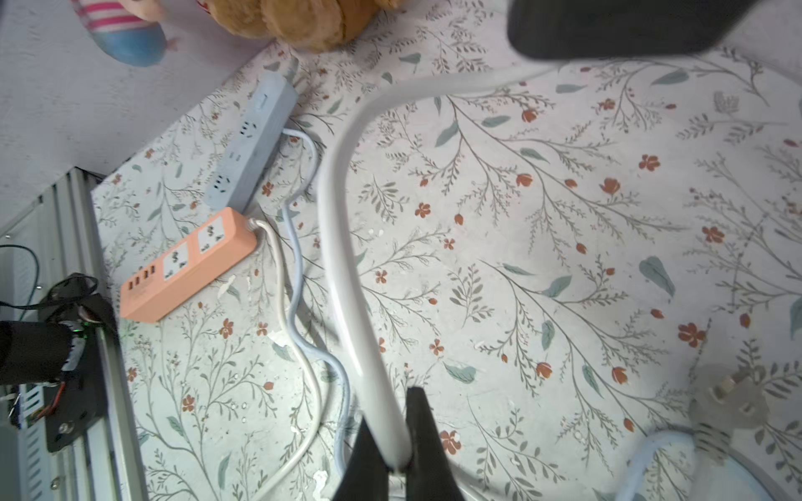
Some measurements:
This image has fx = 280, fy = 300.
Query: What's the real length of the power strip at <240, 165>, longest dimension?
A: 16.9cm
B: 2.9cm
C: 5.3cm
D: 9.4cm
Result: A
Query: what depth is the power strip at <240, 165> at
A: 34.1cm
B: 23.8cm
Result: A
